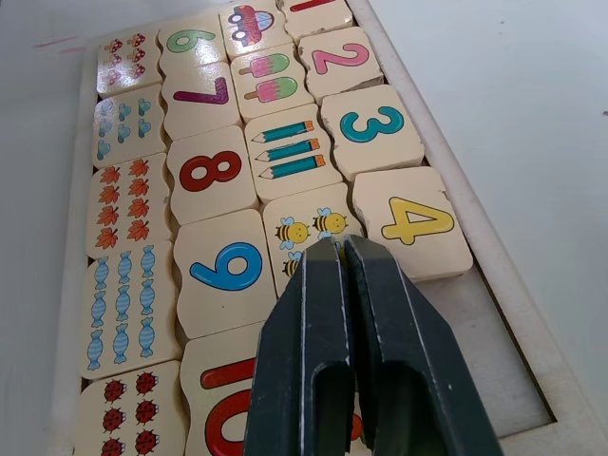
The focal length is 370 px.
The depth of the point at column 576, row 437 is 3.2 inches.
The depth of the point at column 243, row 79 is 5.6 inches.
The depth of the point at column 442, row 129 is 4.8 inches.
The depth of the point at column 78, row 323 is 4.3 inches.
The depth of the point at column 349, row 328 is 2.6 inches.
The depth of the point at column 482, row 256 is 4.0 inches.
